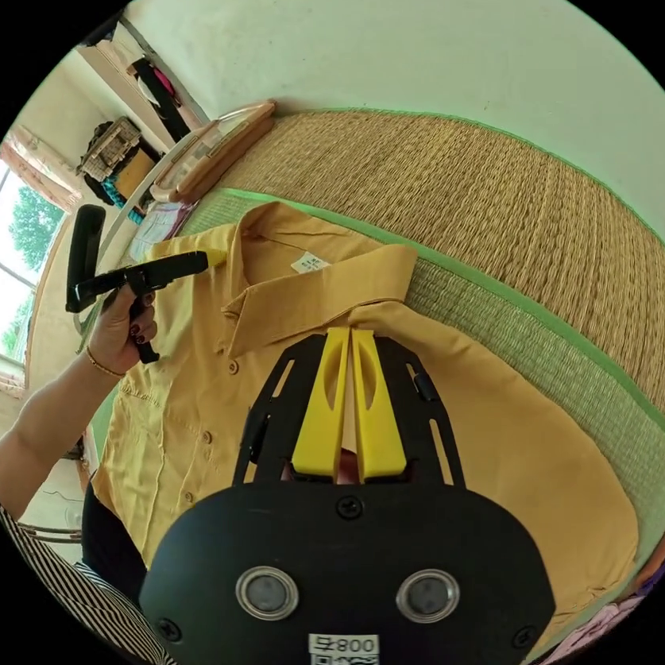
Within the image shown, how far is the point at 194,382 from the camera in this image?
30.6 cm

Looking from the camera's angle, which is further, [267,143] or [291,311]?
[267,143]

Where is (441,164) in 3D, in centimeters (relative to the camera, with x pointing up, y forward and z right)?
(27.2, 26.9, 16.9)

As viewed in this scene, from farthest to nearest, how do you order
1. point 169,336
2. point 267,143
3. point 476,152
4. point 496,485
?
point 267,143 → point 169,336 → point 476,152 → point 496,485

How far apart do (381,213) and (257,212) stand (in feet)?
0.623

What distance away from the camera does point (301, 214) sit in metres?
0.323

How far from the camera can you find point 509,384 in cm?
16.0

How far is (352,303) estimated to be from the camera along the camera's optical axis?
0.216 m

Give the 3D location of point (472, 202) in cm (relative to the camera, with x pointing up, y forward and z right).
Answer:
(18.0, 23.7, 18.8)

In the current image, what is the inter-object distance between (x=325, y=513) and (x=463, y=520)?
3.5 cm

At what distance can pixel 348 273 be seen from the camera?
0.749 feet

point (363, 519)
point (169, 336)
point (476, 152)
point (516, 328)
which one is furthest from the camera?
point (169, 336)

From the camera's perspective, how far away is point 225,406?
0.269m

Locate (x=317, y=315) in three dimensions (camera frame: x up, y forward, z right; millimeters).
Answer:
(19, 243, -17)

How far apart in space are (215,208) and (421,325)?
0.539 m

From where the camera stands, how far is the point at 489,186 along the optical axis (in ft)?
0.759

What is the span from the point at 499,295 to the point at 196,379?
0.422 meters

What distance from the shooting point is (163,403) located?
329 millimetres

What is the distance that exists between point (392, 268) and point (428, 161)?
24.9 centimetres

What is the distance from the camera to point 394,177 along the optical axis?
0.293 m

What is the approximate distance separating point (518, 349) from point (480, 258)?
116mm

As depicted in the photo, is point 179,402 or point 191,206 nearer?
point 179,402
